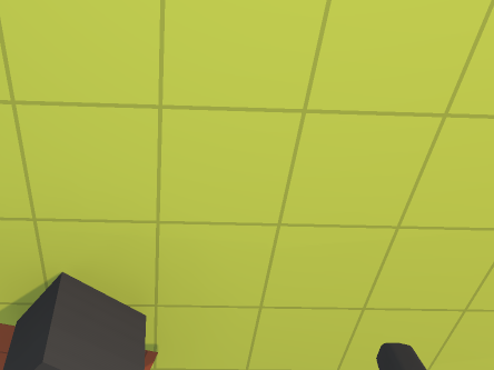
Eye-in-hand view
Operator check: the block left or right of TCP? left
how far till the fingertips are even with the block 9 mm
For alignment with the spot at [1, 57], would you move the gripper left or right? left
The spot at [382, 80]: left or right of the hand? right
How far is the spot at [1, 57] beyond where the jaws currently end, along the gripper axis? 35 mm
